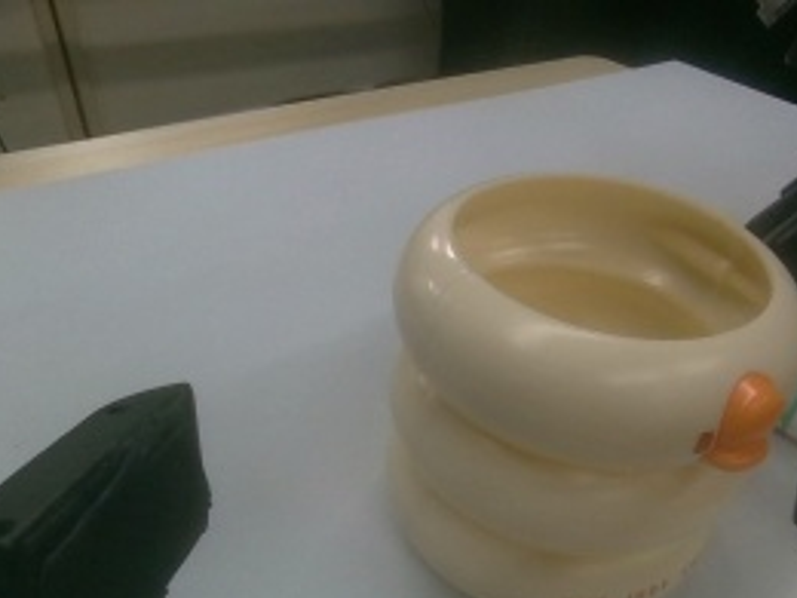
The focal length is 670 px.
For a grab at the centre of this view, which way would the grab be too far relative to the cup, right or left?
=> left
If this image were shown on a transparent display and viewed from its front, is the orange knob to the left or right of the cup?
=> right
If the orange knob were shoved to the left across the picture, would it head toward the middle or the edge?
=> the middle
